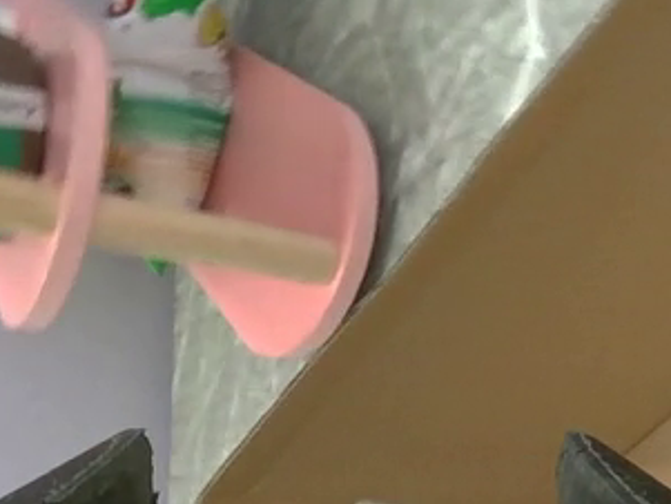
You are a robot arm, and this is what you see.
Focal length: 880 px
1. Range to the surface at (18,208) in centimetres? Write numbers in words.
forty-four centimetres
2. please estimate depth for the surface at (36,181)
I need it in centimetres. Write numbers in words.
forty-five centimetres
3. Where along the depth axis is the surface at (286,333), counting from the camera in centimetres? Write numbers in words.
fifty-seven centimetres
